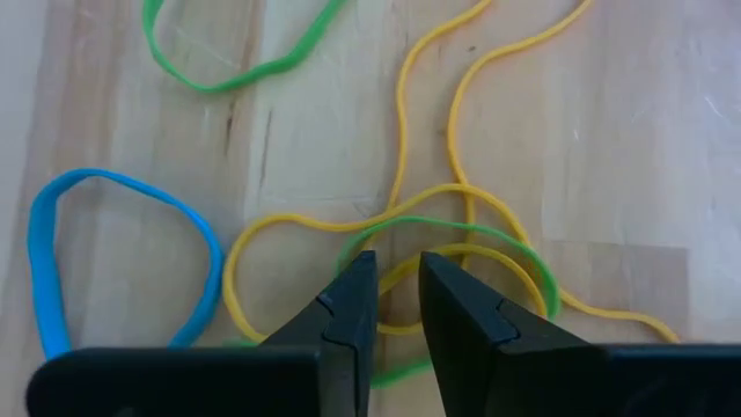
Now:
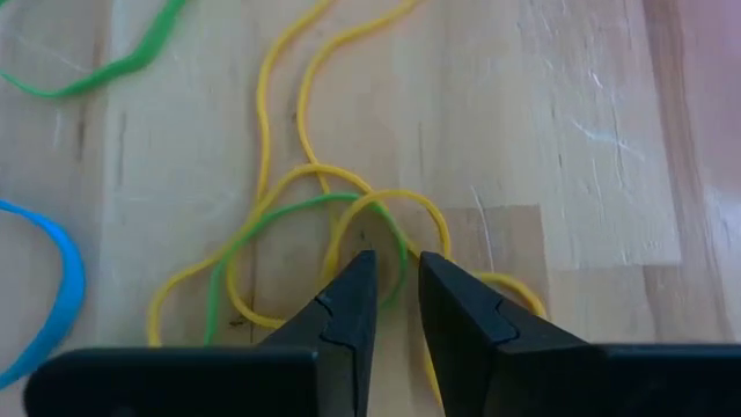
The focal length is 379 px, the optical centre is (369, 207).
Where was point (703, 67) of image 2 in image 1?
out of view
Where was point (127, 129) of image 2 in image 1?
[274, 128]
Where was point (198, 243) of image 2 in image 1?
[335, 250]
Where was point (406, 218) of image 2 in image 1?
[546, 247]
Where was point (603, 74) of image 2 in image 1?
out of view
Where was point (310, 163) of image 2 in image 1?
[458, 183]
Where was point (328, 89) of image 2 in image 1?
[475, 107]
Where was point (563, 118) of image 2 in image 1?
[723, 160]
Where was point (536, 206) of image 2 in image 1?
[684, 250]
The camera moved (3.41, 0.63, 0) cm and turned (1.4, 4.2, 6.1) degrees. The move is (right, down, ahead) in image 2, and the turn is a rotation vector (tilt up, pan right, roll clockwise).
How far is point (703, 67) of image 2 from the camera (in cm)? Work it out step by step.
Match in image 1: out of view, so can't triangulate
Estimated depth ≈ 12.6 cm
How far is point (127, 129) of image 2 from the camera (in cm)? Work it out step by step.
Match in image 1: (274, 128)
Lens distortion: small
With the camera's turn undone = (274, 128) rotated by (-1.4, -4.2, -6.1) degrees = (237, 148)
Parallax in x = 237 − 127 = 110 px
Pixels from centre = 237 − 369 = -132 px
Depth = (focal length × move right − pixels from centre × move ahead) / parallax = (379 × 3.41 − (-132) × 0) / 110 = (1292.39 − 0) / 110 = 1292.39 / 110 = 11.7 cm
